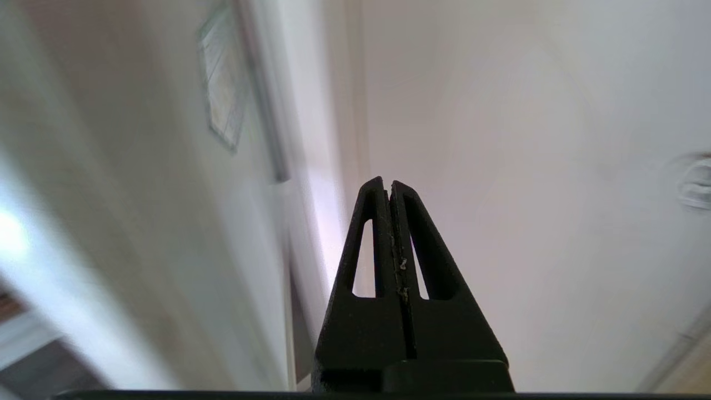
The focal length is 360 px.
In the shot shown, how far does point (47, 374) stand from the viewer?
623 mm

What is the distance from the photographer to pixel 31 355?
0.591 metres

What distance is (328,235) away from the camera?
2.712ft
